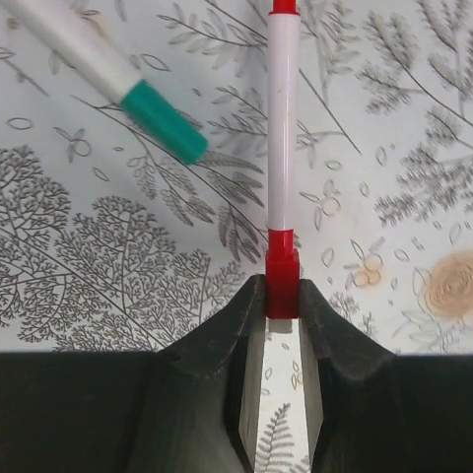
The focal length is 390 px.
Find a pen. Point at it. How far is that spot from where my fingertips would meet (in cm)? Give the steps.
Where the fingertips would meet: at (281, 286), depth ≈ 14.9 cm
Pen: at (48, 19), depth ≈ 11.9 cm
Ahead = object depth − fingertip depth = 11.9 − 14.9 = -3.0 cm
Right of the fingertips ≈ -7.2 cm
Down from the fingertips ≈ -8.7 cm
Total distance = √(ahead² + right² + down²) = √((-3.0)² + (-7.2)² + (-8.7)²) = 11.7 cm
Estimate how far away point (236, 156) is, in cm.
14.8
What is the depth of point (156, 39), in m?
0.13
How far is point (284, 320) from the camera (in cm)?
14.4
